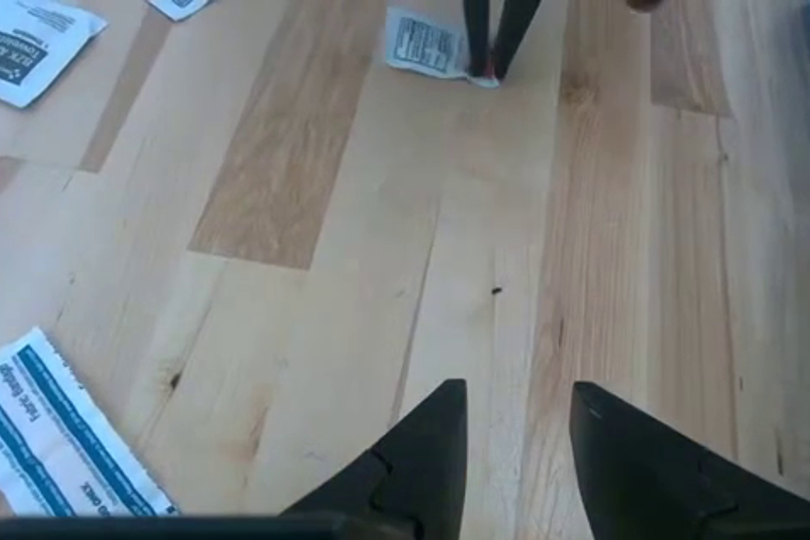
[request] When the small packet at (4, 51) is dragged toward the photo's centre, which side of it leads, left or right?
[reply] right
[request] Hand placement for shoving the small packet at (4, 51) toward the gripper: left or right side of it, from the camera's view?
[reply] left
[request] If the white-and-blue strip packet at (65, 469) were pushed to the left in the image, would it end up nearer the photo's centre?
[reply] no
